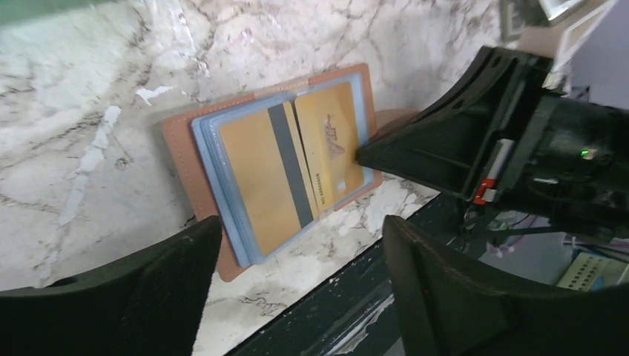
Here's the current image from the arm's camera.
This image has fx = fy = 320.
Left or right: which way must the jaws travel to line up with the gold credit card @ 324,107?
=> right
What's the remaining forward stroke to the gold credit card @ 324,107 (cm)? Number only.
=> 10.3
